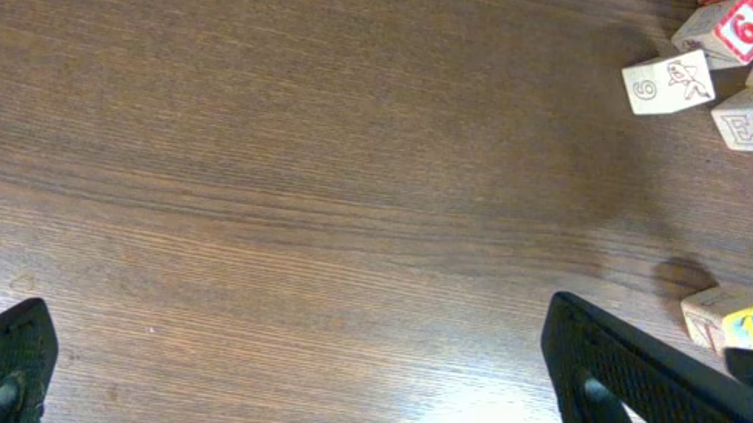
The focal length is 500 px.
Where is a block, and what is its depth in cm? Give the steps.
Position in the image: (669, 83)
Edge pixels: (661, 57), (676, 112)
Apparent size = sqrt((676 - 661)^2 + (112 - 57)^2) = 57 px
True size: about 3.3 cm
Depth = focal length * true size / apparent size = 500 * 3.3 / 57 = 28.9 cm
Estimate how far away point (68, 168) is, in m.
0.297
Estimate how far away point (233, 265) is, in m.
0.304
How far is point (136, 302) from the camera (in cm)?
30.1
